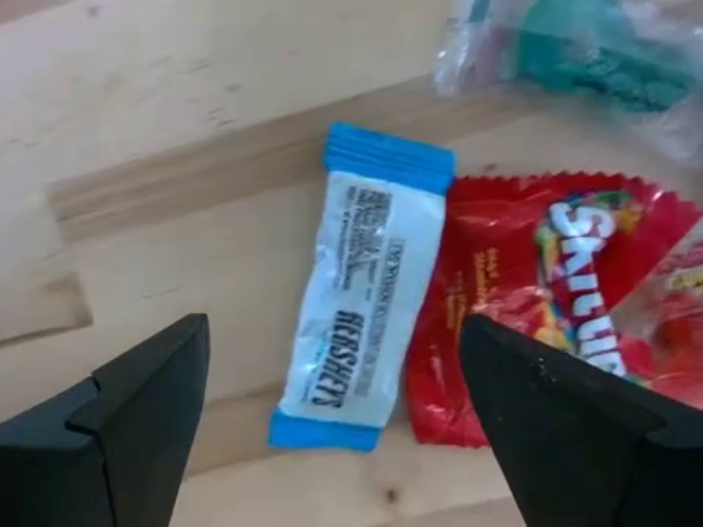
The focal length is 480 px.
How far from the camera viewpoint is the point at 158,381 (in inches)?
2.93

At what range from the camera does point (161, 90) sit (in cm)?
12.5

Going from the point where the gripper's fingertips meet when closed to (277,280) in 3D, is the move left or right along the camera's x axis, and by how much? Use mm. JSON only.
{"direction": "left", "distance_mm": 21}

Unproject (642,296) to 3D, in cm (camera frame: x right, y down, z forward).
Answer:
(7.9, 0.9, 13.9)

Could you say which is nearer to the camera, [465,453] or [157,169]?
[157,169]

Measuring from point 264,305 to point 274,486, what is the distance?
0.197 ft

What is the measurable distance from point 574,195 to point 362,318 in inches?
2.48

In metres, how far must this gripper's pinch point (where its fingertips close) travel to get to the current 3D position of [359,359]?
0.023

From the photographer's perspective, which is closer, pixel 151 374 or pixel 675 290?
pixel 151 374

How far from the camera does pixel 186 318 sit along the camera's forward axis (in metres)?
0.100

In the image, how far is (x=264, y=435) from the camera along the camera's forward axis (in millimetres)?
147

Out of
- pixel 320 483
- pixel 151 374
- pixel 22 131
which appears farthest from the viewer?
pixel 320 483

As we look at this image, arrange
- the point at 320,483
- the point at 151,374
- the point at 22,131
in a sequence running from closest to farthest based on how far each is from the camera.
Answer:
the point at 151,374
the point at 22,131
the point at 320,483

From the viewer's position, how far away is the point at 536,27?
4.91 inches

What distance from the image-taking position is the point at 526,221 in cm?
12.9

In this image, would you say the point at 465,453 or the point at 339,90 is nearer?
the point at 339,90

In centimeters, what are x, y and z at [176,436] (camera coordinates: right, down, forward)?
(-3.1, 3.1, 8.3)

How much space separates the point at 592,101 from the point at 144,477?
0.135m

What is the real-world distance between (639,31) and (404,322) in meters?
0.093

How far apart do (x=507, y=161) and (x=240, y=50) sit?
0.255ft

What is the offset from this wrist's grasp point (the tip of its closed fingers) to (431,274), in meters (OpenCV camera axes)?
(0.022, -0.015, 0.019)

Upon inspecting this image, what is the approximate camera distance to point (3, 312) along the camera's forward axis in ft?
0.441

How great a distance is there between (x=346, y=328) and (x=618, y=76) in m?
0.094

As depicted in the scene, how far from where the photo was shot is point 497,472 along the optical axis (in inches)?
6.01

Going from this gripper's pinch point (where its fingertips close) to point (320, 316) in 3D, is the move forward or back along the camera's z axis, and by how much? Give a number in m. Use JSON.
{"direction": "forward", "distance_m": 0.021}

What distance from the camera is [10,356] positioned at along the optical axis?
0.450 ft

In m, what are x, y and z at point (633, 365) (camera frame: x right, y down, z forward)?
(0.078, 0.028, 0.141)
